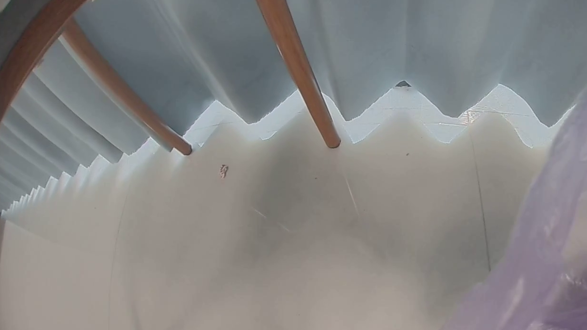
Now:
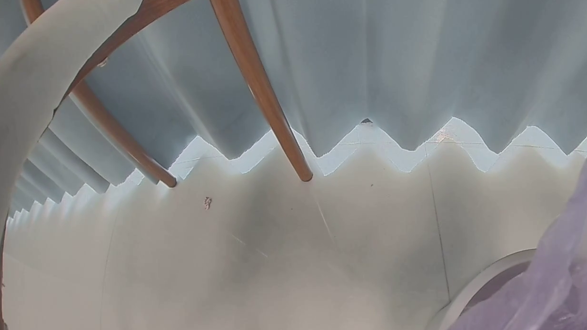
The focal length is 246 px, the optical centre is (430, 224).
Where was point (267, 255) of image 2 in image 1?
[286, 229]
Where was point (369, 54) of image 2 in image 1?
[410, 4]
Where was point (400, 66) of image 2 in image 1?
[448, 17]
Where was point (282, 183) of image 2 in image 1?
[306, 149]
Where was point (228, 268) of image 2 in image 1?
[243, 241]
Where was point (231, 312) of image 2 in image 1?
[245, 291]
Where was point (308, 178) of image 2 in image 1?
[335, 144]
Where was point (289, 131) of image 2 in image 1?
[316, 87]
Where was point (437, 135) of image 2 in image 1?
[482, 103]
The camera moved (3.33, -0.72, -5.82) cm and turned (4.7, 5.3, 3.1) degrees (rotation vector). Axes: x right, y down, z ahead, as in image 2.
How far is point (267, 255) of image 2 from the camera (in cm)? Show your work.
In image 1: (286, 229)
Lens distortion: too large to triangulate
Depth by eye ≈ 42.4 cm
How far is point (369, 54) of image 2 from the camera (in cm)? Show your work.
In image 1: (410, 4)
Lens distortion: too large to triangulate
Depth by eye ≈ 39.1 cm
